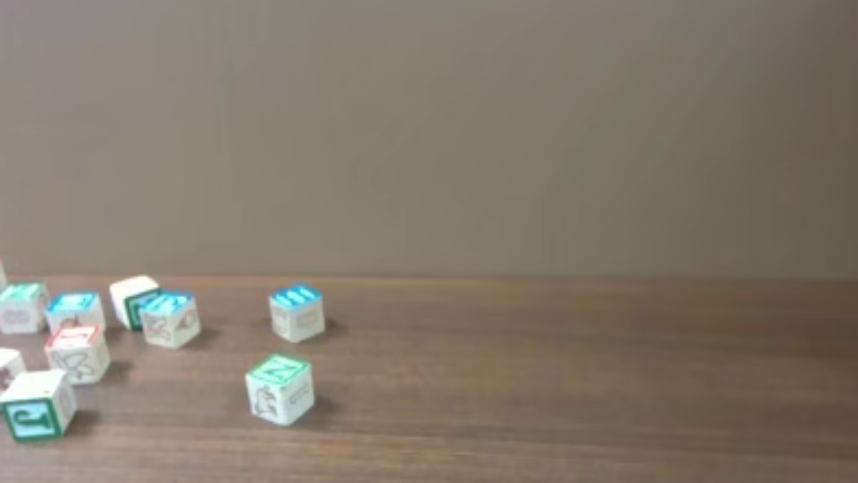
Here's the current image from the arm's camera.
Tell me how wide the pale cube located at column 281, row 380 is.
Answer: To fit around the pale cube located at column 281, row 380, the fingers should spread 38 mm.
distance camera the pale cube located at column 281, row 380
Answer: Relative to the camera, the pale cube located at column 281, row 380 sits at a depth of 424 mm.
